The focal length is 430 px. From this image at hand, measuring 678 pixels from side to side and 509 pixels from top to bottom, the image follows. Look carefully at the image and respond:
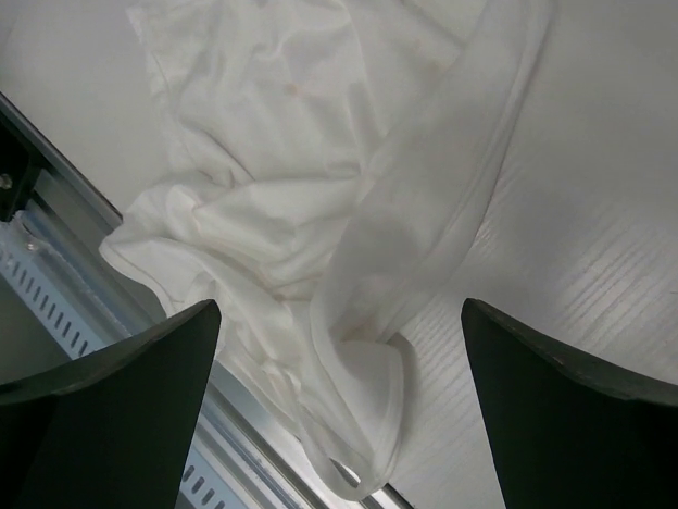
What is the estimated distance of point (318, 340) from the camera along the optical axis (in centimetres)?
21.7

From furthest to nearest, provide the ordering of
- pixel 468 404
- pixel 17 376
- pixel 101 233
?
pixel 17 376 → pixel 101 233 → pixel 468 404

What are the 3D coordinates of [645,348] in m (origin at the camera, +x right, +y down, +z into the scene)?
(0.141, 0.043, 0.190)

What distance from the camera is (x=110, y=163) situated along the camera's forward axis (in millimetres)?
314

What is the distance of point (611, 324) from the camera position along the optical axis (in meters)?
0.195

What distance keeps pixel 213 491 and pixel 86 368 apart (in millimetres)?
253

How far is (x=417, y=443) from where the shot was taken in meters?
0.235

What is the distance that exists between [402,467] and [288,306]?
11.3 cm

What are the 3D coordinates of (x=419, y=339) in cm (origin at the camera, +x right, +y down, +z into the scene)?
(4.4, 4.7, 23.1)

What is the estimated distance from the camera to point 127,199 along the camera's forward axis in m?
0.310

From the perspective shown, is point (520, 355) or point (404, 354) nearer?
point (520, 355)

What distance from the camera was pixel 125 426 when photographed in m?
0.089

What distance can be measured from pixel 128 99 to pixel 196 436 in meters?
0.244

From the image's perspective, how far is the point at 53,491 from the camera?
0.227 ft

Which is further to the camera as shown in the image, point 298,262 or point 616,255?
point 298,262

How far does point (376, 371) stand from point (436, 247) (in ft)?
0.246

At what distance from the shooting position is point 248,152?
0.266m

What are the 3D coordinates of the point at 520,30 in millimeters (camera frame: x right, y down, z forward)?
(87, -107, 202)

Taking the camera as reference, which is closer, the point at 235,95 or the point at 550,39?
the point at 550,39

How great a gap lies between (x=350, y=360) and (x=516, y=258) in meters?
0.098

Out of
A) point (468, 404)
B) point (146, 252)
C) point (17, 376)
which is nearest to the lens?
point (468, 404)

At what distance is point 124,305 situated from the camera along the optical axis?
0.317 meters

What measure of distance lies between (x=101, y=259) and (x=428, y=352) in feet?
0.833
